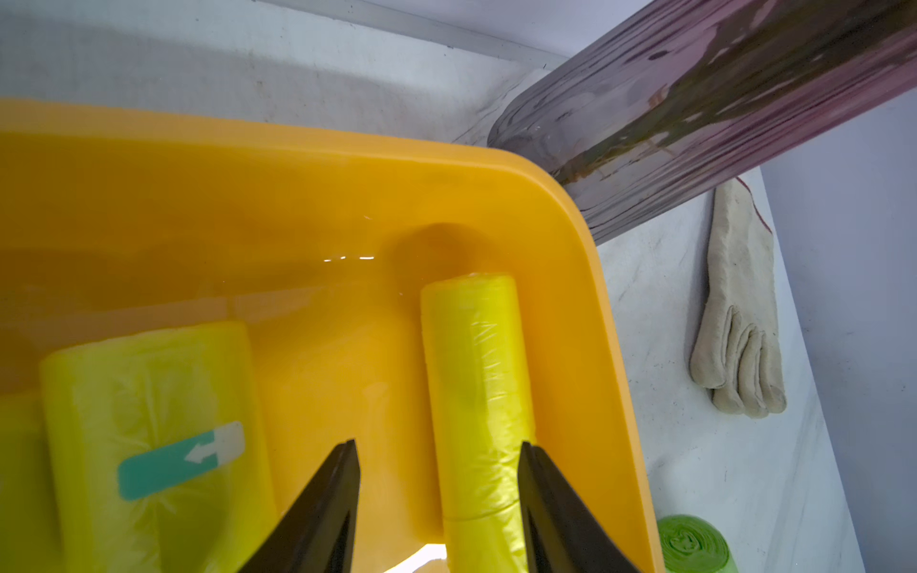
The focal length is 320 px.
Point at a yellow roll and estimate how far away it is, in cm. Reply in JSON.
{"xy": [469, 307], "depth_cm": 14.0}
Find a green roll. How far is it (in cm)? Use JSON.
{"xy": [695, 550], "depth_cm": 21.4}
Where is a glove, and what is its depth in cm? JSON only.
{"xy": [737, 347], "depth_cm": 31.5}
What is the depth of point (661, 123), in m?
0.14
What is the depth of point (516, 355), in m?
0.14
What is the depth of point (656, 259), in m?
0.30
